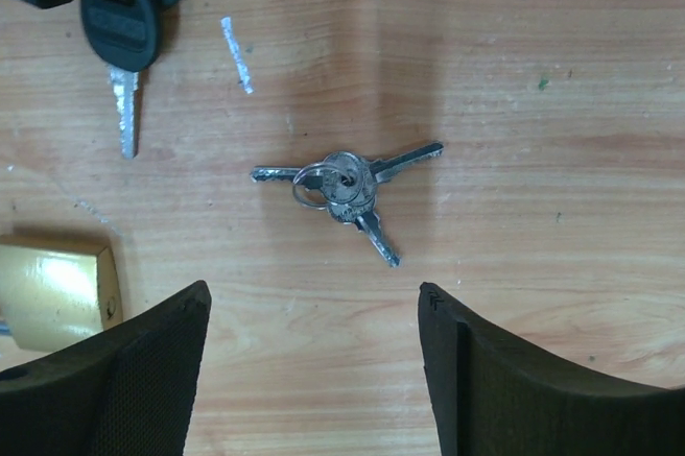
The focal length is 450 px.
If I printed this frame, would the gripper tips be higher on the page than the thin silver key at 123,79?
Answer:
No.
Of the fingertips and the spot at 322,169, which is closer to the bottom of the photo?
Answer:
The fingertips are closer to the bottom edge than the spot at 322,169.
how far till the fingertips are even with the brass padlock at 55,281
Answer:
Ignoring sideways offset, the brass padlock at 55,281 is ahead of the fingertips along the gripper's axis by 23 millimeters.
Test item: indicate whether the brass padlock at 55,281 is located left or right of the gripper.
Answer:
Compared with the jaws, the brass padlock at 55,281 is off to the left.
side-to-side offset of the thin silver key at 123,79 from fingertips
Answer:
The arm's lateral step to align the jaws with the thin silver key at 123,79 is 68 millimeters to the left.
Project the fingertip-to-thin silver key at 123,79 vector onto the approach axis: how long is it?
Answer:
Ignoring sideways offset, the thin silver key at 123,79 is ahead of the fingertips along the gripper's axis by 62 millimeters.
